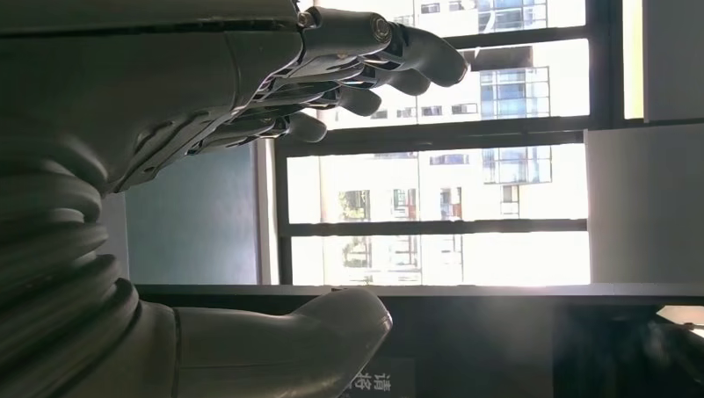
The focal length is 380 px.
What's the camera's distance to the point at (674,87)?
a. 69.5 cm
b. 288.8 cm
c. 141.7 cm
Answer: c
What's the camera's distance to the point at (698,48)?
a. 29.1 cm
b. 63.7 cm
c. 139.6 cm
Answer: c
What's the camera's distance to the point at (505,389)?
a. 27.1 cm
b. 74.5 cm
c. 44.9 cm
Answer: a
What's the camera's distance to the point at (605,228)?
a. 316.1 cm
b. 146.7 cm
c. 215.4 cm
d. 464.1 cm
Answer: b
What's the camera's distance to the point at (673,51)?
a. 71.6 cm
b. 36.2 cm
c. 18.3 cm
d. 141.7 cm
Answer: d
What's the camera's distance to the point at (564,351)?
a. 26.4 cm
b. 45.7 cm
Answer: a
